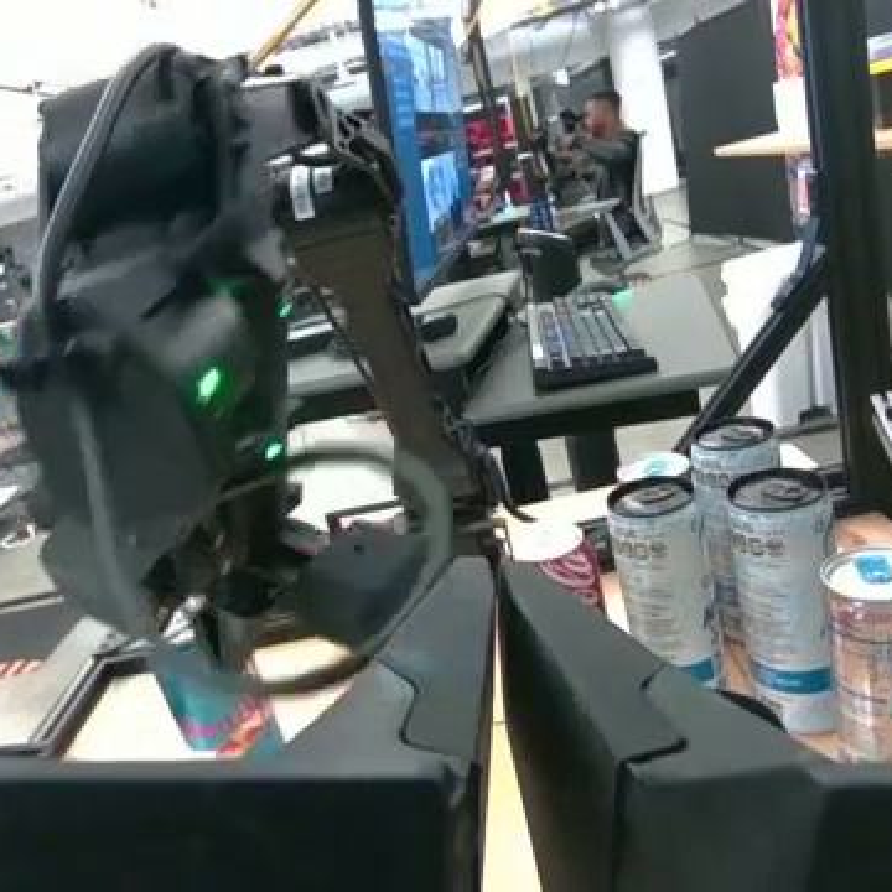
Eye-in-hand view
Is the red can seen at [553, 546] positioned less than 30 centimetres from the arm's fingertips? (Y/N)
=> N.
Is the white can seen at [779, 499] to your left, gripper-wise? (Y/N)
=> N.
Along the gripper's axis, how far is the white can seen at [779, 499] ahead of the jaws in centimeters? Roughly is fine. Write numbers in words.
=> Thirty-two centimetres.
